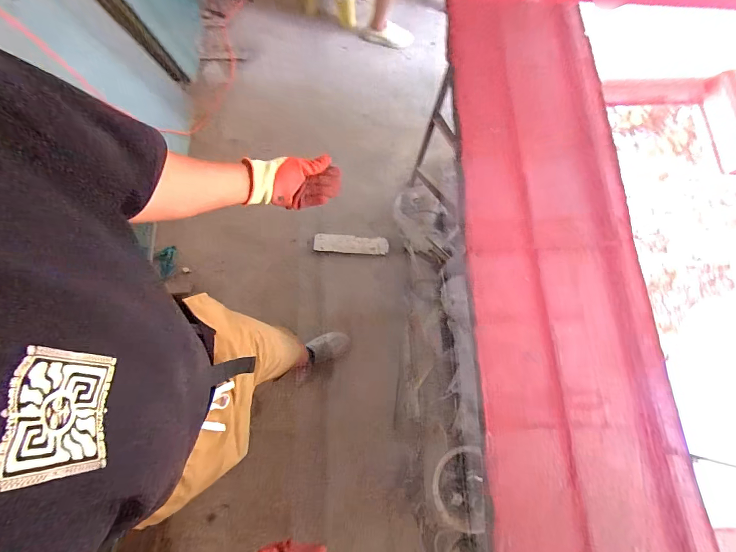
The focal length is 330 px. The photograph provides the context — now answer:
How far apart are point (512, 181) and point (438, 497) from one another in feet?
6.02

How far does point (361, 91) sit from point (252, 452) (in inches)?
74.88

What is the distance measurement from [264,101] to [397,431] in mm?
1837

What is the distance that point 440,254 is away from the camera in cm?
134.3

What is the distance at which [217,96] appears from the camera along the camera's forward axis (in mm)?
1791

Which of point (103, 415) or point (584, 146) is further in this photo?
point (584, 146)

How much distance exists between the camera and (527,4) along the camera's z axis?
3.470 feet

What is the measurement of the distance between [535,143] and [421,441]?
5.426 feet

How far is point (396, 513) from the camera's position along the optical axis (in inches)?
51.88

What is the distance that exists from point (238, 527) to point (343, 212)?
1.46 m

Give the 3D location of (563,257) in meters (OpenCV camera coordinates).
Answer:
(1.402, -0.132, 2.371)

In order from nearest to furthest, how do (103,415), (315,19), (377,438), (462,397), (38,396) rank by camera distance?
(38,396) → (103,415) → (462,397) → (377,438) → (315,19)

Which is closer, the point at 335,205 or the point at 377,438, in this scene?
the point at 377,438

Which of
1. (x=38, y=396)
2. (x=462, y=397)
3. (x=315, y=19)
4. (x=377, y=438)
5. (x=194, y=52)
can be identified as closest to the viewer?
(x=38, y=396)

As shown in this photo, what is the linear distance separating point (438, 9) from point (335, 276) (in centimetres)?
164.2

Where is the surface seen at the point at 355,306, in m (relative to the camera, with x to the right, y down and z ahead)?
(-0.061, 0.152, 1.663)

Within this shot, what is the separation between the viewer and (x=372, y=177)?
1.90 m

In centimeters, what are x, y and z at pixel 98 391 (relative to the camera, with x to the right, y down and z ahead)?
(-22.6, 9.7, 28.1)

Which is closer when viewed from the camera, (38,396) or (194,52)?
(38,396)

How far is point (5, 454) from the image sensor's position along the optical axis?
205mm

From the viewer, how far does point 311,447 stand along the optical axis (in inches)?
55.64

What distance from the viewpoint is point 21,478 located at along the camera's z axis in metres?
0.21

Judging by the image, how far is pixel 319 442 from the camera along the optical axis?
142.4 cm
